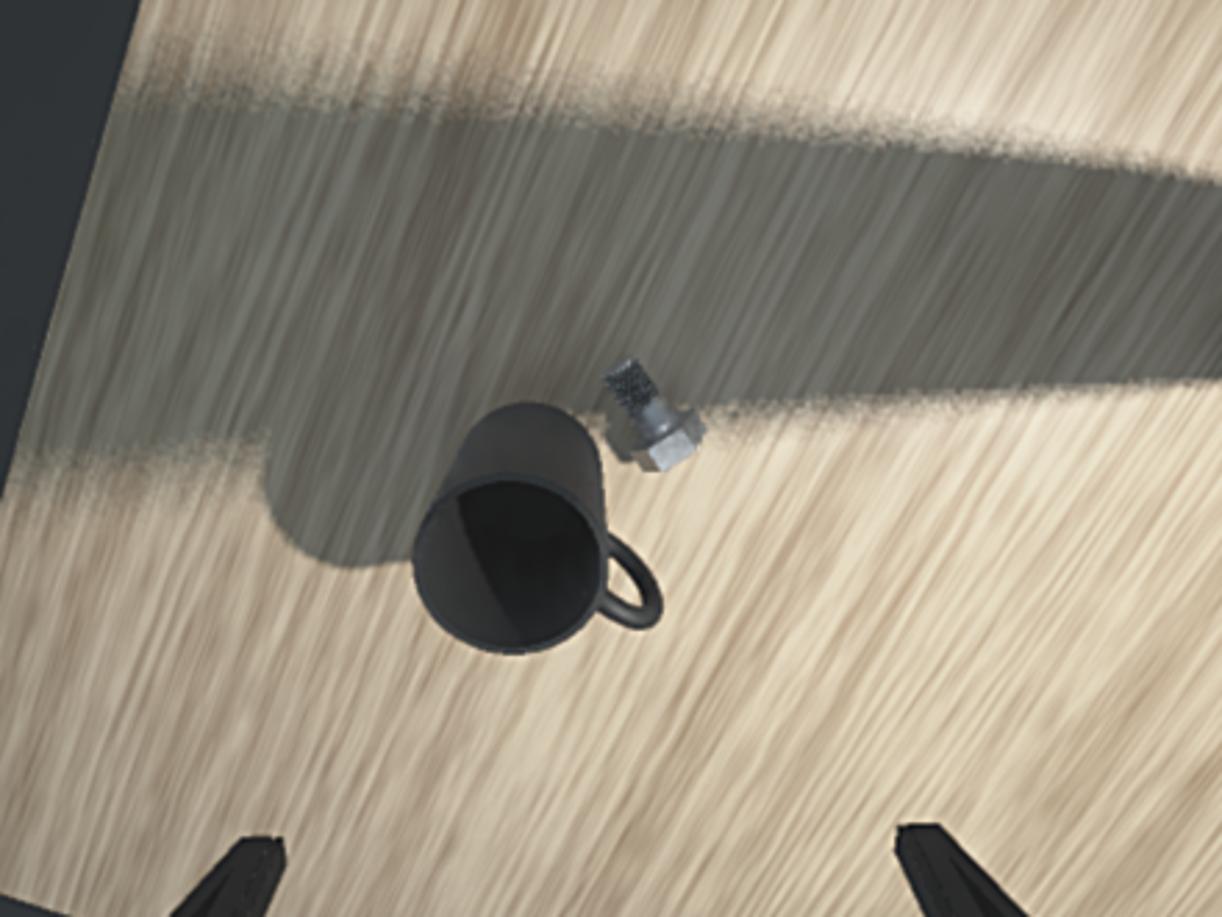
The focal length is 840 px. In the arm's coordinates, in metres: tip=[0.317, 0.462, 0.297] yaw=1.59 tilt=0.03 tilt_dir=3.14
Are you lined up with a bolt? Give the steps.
Bolt: at (654, 418)
Going straight down, the gripper lands at: (584, 368)
Error right in the image ≈ 0.031 m
Error up in the image ≈ -0.019 m
Image right, in the arm's axes = (cos(yaw), sin(yaw)) = (cos(1.59), sin(1.59)) = (-0.019, 1.000)
Image up, in the arm's axes = (-sin(yaw), cos(yaw)) = (-1.000, -0.019)
Move = error right · image right + error up · image up = 0.031 · (-0.019, 1.000) + (-0.019) · (-1.000, -0.019) = (0.018, 0.031) m
New position = tip + move = (0.317, 0.462) + (0.018, 0.031) = (0.335, 0.493) m
Distance to move = √(0.018² + 0.031²) = 0.036 m
Lined up (within 0.02 m)? 0.036 ≥ 0.02, so no
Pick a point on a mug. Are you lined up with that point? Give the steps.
Mug: at (526, 537)
Going straight down, the gripper lands at: (584, 368)
Error right in the image ≈ -0.031 m
Error up in the image ≈ -0.083 m
Image right, in the arm's axes = (cos(yaw), sin(yaw)) = (cos(1.59), sin(1.59)) = (-0.019, 1.000)
Image up, in the arm's axes = (-sin(yaw), cos(yaw)) = (-1.000, -0.019)
Move = error right · image right + error up · image up = -0.031 · (-0.019, 1.000) + (-0.083) · (-1.000, -0.019) = (0.084, -0.029) m
New position = tip + move = (0.317, 0.462) + (0.084, -0.029) = (0.401, 0.433) m
Distance to move = √(0.084² + (-0.029)²) = 0.089 m
Lined up (within 0.02 m)? 0.089 ≥ 0.02, so no
